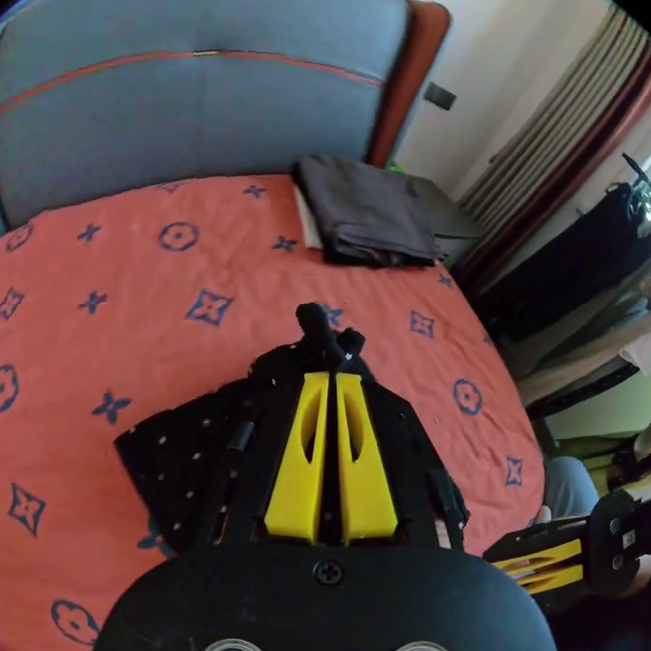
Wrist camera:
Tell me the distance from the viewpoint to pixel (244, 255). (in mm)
Around 435 mm.
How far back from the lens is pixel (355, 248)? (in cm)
Around 46.9 cm.
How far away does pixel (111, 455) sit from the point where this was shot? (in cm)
Around 20.6 cm.
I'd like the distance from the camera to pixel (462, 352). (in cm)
Around 47.8 cm.
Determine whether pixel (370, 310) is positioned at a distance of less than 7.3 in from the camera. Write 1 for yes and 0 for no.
0
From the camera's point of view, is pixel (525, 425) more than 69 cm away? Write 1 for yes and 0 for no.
0
